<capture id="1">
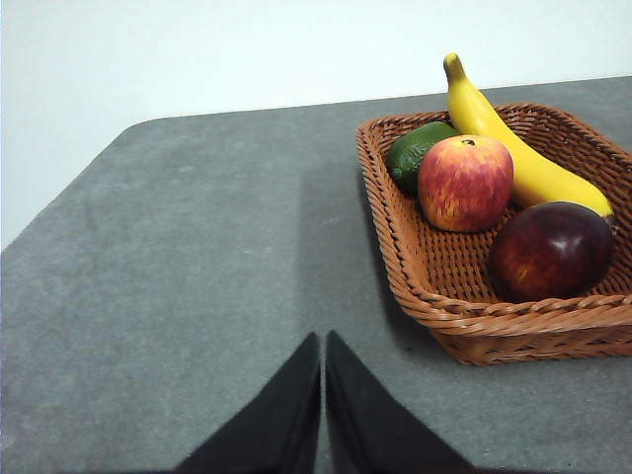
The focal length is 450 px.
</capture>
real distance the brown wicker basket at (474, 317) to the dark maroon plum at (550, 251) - 0.07 metres
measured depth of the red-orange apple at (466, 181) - 0.32 metres
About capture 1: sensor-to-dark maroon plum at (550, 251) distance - 0.25 metres
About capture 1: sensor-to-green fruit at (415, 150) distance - 0.38 metres
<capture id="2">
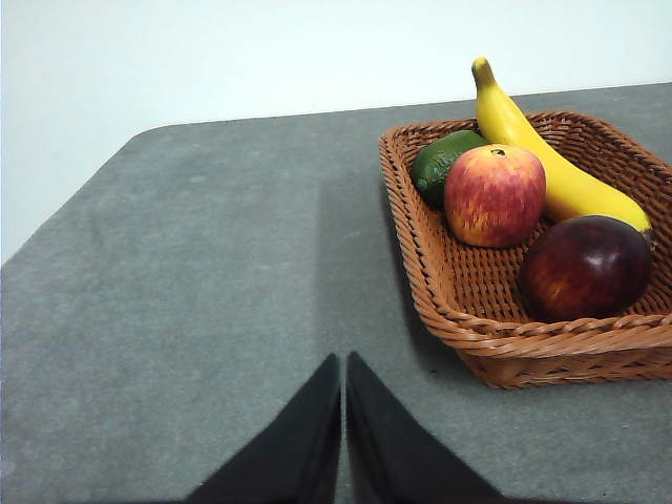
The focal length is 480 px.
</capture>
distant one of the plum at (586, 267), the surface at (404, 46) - the surface at (404, 46)
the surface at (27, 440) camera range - 0.25 metres
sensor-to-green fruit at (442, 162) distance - 0.38 metres
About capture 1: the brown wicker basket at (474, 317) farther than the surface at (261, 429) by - 0.13 metres
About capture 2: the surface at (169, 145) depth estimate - 0.63 metres
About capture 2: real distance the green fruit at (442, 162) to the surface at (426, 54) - 0.35 metres
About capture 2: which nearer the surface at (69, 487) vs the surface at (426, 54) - the surface at (69, 487)
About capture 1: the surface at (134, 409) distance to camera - 0.25 metres
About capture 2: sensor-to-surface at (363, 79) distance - 0.68 metres
